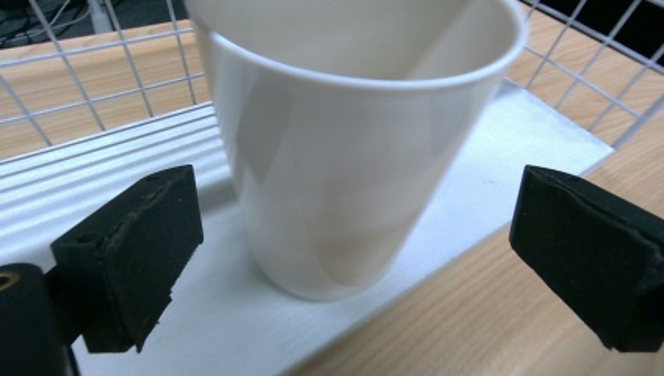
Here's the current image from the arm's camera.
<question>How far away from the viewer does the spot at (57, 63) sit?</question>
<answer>approx. 0.238 m</answer>
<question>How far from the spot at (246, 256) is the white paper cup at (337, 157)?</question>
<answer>approx. 0.094 m</answer>
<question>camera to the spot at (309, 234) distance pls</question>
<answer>approx. 0.091 m</answer>
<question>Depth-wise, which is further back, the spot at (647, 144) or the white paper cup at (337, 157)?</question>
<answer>the spot at (647, 144)</answer>
